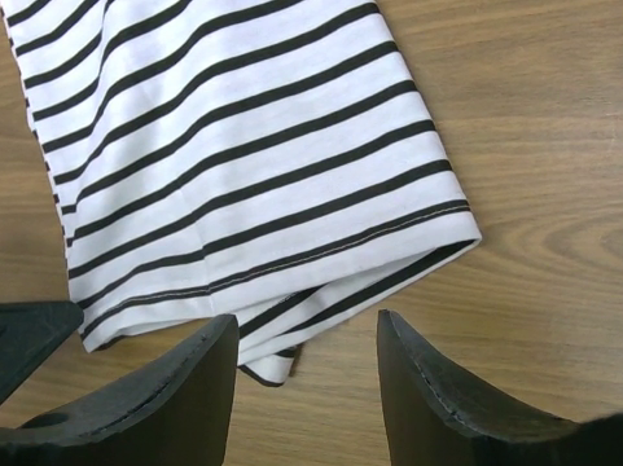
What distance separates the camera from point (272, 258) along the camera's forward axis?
230mm

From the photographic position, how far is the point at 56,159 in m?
0.286

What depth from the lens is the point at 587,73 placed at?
0.201 meters

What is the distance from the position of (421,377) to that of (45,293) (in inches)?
10.67

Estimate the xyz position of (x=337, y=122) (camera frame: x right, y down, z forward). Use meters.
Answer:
(0.011, -0.048, 0.227)

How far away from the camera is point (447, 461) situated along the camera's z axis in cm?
6.4

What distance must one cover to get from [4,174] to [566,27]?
0.994ft

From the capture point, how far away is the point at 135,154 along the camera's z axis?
0.857 feet

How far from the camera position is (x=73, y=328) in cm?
25.2

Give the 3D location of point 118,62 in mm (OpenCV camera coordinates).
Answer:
(-92, -81, 250)

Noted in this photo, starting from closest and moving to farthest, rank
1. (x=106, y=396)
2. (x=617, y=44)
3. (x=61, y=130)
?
(x=106, y=396), (x=617, y=44), (x=61, y=130)

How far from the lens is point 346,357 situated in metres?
0.240

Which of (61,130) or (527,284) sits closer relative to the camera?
(527,284)

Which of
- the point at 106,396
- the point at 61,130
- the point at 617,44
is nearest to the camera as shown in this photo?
the point at 106,396

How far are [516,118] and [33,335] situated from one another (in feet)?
0.779

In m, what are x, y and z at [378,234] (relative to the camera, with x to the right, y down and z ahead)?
(0.028, 0.001, 0.212)

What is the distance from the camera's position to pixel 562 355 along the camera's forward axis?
8.19 inches

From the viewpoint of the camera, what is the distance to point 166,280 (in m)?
0.257

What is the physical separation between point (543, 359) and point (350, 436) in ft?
0.315

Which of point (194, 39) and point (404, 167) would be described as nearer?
point (404, 167)

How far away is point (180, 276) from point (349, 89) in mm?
121

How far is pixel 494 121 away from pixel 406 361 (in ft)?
0.476

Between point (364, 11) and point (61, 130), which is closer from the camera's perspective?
point (364, 11)
